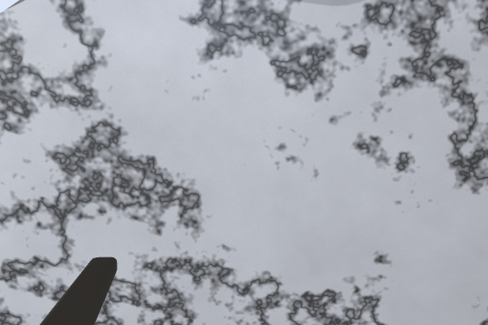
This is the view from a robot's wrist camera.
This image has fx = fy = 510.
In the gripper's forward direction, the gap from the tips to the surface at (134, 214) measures 16 cm.
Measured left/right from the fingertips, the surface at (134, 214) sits 8 cm left.
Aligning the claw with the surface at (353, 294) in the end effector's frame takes 4 cm right and 13 cm down.
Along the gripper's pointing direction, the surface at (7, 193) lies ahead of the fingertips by 16 cm.
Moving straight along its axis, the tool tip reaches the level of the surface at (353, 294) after 17 cm.
